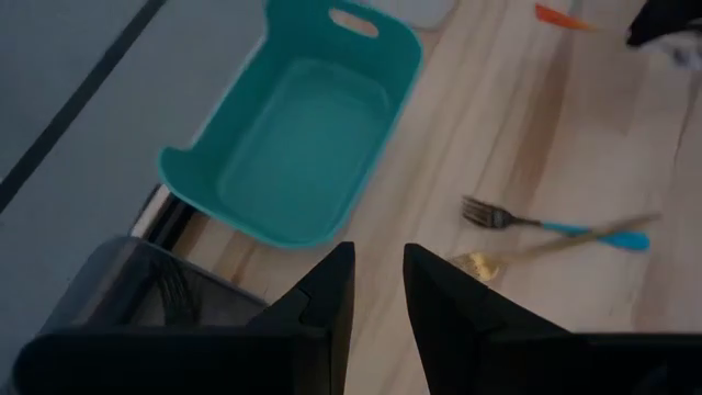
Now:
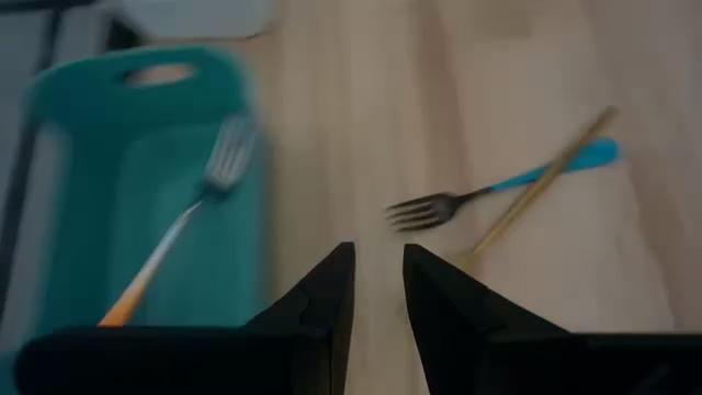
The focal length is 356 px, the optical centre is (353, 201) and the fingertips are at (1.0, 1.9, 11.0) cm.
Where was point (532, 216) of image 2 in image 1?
[560, 258]
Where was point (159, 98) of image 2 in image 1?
[342, 39]
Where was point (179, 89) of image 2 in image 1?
[360, 41]
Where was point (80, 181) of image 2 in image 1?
[259, 67]
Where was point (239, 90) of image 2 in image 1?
[412, 65]
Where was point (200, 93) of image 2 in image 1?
[372, 52]
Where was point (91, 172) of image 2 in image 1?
[267, 65]
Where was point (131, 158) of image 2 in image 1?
[293, 70]
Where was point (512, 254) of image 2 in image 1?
[531, 275]
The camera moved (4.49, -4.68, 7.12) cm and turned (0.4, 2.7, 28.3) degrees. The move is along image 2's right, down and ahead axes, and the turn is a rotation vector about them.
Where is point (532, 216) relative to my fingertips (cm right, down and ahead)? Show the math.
Match in image 1: (560, 258)
Lens distortion: small
Corrected for the turn = (560, 258) rotated by (-0.4, -2.7, -28.3) degrees = (541, 161)
Shift in y = 161 - 216 = -55 px
Pixels from centre = 161 - 201 = -40 px
Depth = (focal length × move down - pixels from centre × move ahead) / shift = (356 × (-4.68) - (-40) × 7.12) / (-55) = (-1666.08 - (-284.8)) / (-55) = -1381.28 / (-55) = 25.1 cm
Right of the camera = (x - centre x) × depth / focal length = (532 - 353) × 25.1 / 356 = 12.6 cm
Down from the camera = (y - centre y) × depth / focal length = (216 - 201) × 25.1 / 356 = 1.1 cm
From the fingertips = (right, down, depth) - fingertips = (12.6, 1.1, 25.1) - (1.0, 1.9, 11.0) = (11.6, -0.8, 14.1) cm
If I closed now, would that point be between the fingertips? no
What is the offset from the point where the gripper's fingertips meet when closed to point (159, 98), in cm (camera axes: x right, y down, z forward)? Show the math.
Match in image 1: (342, 39)
Lens distortion: small
Corrected for the turn = (342, 39) rotated by (-0.4, -2.7, -28.3) degrees = (251, 69)
Shift in x = 251 - 159 = 92 px
Pixels from centre = 251 - 353 = -102 px
Depth = (focal length × move right - pixels from centre × move ahead) / shift = (356 × 4.49 - (-102) × 7.12) / 92 = (1598.44 - (-726.24)) / 92 = 2324.68 / 92 = 25.3 cm
Right of the camera = (x - centre x) × depth / focal length = (159 - 353) × 25.3 / 356 = -13.8 cm
Down from the camera = (y - centre y) × depth / focal length = (98 - 201) × 25.3 / 356 = -7.3 cm
From the fingertips = (right, down, depth) - fingertips = (-13.8, -7.3, 25.3) - (1.0, 1.9, 11.0) = (-14.8, -9.2, 14.3) cm
If I closed now, would that point be between the fingertips? no
